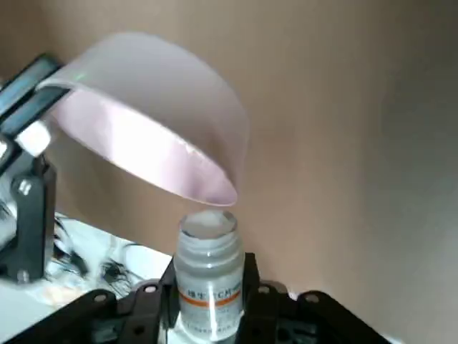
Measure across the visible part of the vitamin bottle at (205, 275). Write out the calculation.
Physical span ≈ 3.0 cm
Endpoints: (175, 275), (243, 277)
Span in the image = √((243 − 175)² + (277 − 275)²) = 68 px
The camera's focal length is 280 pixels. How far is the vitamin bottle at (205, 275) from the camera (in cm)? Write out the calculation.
Depth = focal length × physical span ÷ span in the image = 280 × 3.0 ÷ 68 = 12.4 cm
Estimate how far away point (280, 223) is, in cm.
42.9
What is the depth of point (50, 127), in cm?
12.4
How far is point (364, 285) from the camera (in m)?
0.412
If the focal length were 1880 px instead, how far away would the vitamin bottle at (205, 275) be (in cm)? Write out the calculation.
Depth = focal length × physical span ÷ span in the image = 1880 × 3.0 ÷ 68 = 82.9 cm
